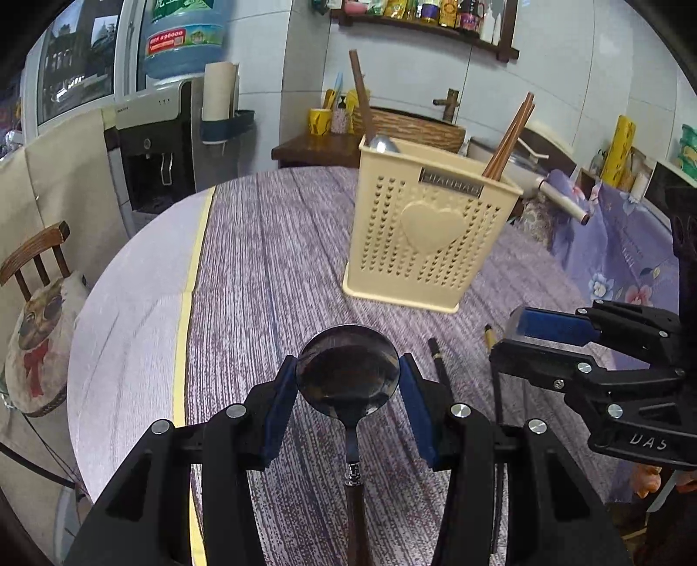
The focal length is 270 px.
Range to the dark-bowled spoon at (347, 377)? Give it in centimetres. Looks like 11 centimetres.
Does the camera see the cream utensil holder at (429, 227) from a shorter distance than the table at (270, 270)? yes
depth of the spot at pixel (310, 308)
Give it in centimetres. Looks like 26 centimetres.
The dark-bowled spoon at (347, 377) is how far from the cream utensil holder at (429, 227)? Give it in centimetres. Estimated: 15 centimetres.
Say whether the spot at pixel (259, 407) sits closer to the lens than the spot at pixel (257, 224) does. yes
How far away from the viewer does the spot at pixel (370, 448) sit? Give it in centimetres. The depth is 17 centimetres.
